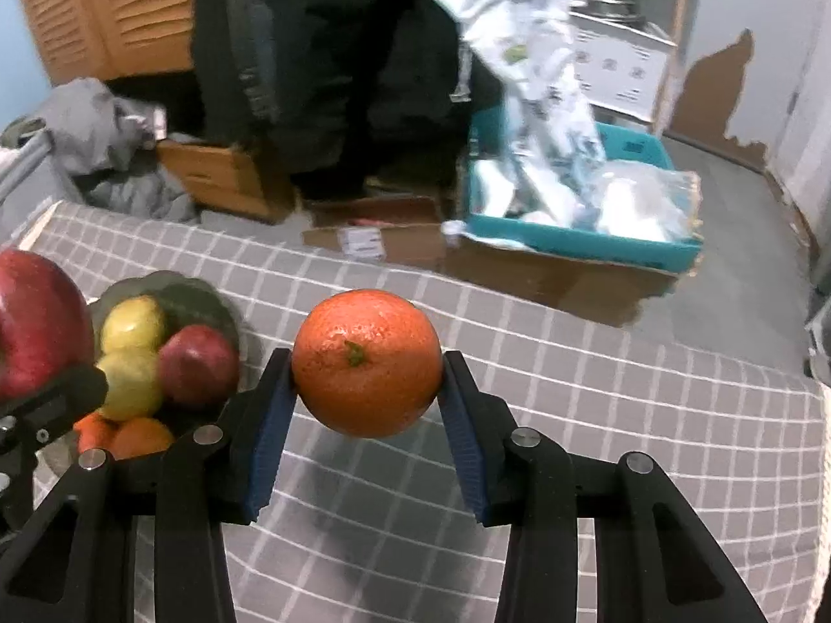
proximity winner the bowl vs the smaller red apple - the smaller red apple
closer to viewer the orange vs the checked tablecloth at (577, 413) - the orange
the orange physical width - 0.041 metres
